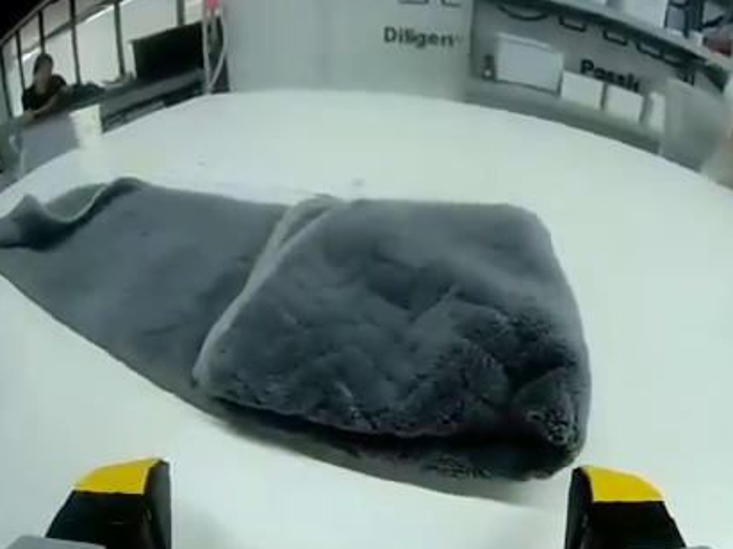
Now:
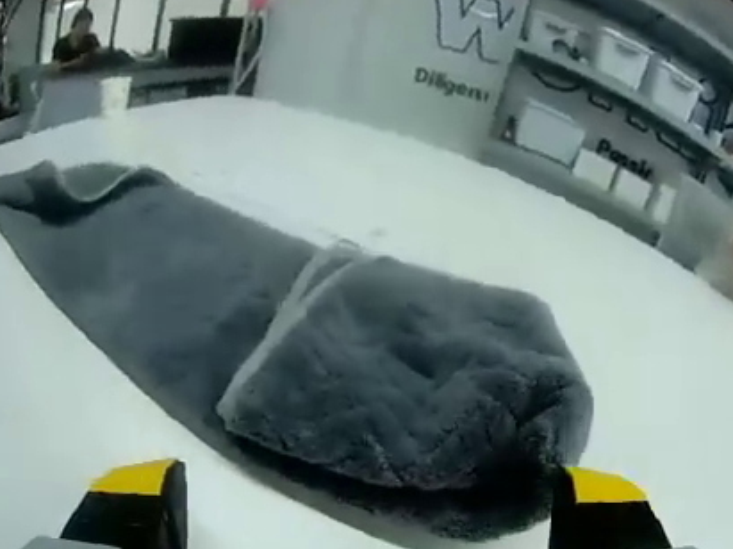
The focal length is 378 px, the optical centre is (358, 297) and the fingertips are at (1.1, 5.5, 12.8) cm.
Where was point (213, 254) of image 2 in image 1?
[189, 236]
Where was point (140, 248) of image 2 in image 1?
[122, 248]
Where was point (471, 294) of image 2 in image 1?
[450, 217]
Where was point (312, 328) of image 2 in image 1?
[282, 281]
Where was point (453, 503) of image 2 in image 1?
[440, 444]
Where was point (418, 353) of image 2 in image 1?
[394, 285]
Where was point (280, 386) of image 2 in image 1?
[251, 343]
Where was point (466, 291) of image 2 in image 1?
[444, 214]
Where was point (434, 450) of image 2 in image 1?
[408, 396]
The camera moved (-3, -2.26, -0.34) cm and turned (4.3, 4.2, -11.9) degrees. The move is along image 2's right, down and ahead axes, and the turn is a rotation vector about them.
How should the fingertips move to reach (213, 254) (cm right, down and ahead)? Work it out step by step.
Match in image 1: (189, 236)
Lens distortion: too large to triangulate
Depth ≈ 26.8 cm
Right of the camera ≈ -10.9 cm
Down from the camera ≈ -3.3 cm
From the fingertips = (right, down, depth) − fingertips = (-10.9, -3.3, 26.8) − (1.1, 5.5, 12.8) = (-12.0, -8.8, 14.0) cm
Between the fingers? no
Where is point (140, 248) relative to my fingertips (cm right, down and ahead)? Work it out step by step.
Match in image 1: (122, 248)
Lens distortion: too large to triangulate
Depth ≈ 25.0 cm
Right of the camera ≈ -16.6 cm
Down from the camera ≈ -3.7 cm
From the fingertips = (right, down, depth) − fingertips = (-16.6, -3.7, 25.0) − (1.1, 5.5, 12.8) = (-17.7, -9.2, 12.2) cm
Between the fingers? no
